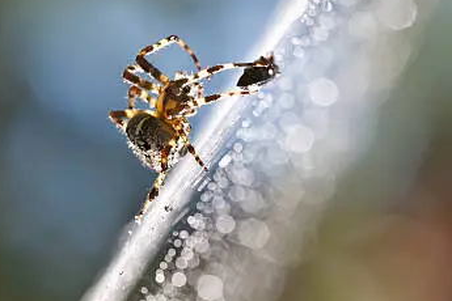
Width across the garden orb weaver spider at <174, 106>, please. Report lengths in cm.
1.3 cm.
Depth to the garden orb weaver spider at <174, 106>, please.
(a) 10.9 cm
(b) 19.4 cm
a
